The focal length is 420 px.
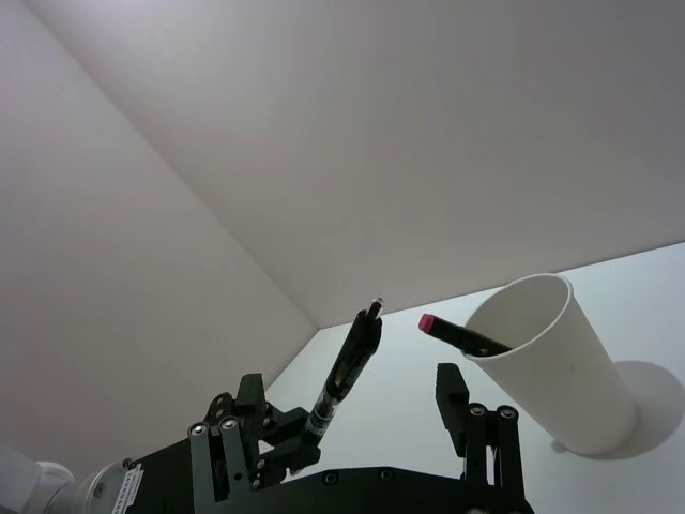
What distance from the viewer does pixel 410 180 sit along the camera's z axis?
0.57 metres

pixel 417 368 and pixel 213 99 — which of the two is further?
pixel 213 99

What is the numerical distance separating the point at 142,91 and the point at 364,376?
2.230 feet

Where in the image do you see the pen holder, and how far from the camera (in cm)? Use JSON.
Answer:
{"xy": [558, 360], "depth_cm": 27.2}

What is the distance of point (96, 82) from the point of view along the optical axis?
823mm

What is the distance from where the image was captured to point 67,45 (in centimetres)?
78.4

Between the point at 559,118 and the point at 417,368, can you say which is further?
the point at 417,368

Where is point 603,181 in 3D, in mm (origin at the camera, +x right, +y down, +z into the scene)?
(265, -77, 422)

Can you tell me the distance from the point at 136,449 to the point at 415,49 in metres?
0.77

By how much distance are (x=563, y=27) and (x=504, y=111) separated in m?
0.09

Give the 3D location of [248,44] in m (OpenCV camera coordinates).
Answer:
(-0.125, -0.294, 0.577)

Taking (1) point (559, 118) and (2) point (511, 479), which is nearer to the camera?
(2) point (511, 479)

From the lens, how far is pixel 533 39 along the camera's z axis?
1.235 ft

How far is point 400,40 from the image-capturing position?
17.76 inches

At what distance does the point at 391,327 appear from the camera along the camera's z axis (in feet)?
2.35

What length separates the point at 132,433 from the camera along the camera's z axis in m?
0.74

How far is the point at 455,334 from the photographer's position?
0.994ft

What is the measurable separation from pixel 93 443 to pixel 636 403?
0.77m
